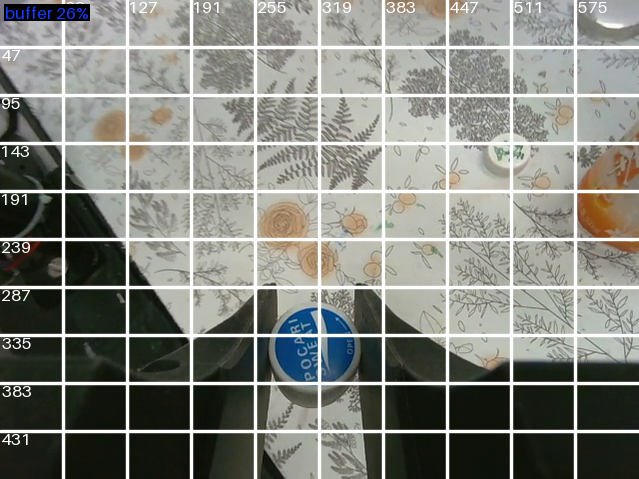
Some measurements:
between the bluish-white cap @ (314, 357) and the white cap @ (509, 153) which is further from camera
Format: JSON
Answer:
{"value": "white cap"}
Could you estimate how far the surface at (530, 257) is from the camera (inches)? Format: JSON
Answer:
{"value_in": 10.4}
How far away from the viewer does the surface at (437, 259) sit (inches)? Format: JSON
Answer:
{"value_in": 10.9}
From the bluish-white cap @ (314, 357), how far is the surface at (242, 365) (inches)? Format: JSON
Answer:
{"value_in": 1.4}
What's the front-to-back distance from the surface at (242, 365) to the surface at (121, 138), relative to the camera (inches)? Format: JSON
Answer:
{"value_in": 11.6}
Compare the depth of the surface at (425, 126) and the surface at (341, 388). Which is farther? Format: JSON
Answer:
{"value": "surface at (425, 126)"}
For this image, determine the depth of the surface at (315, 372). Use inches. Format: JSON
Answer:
{"value_in": 4.4}
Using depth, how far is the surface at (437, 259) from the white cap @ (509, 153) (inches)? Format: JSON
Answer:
{"value_in": 3.6}
